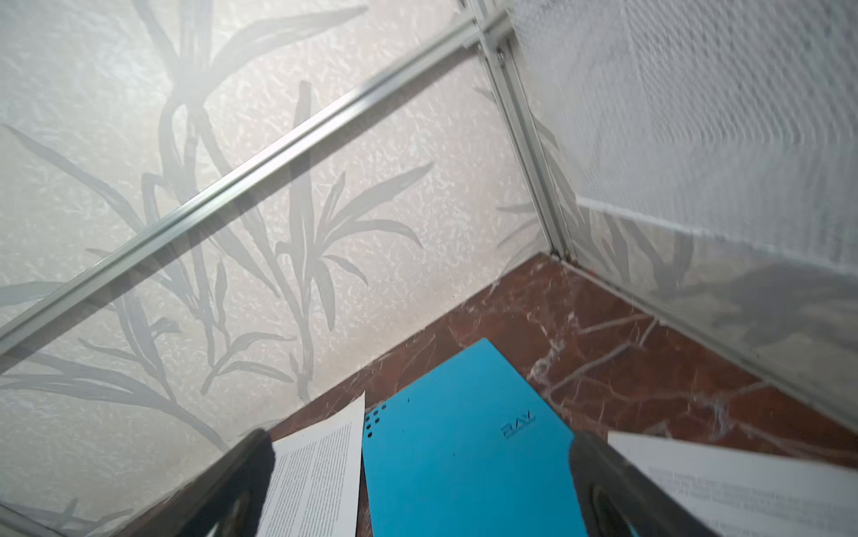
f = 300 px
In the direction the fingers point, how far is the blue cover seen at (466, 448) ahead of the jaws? Close to 16.7 centimetres.
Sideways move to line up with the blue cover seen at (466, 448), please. Roughly 6.0 centimetres to the right for the blue cover seen at (466, 448).
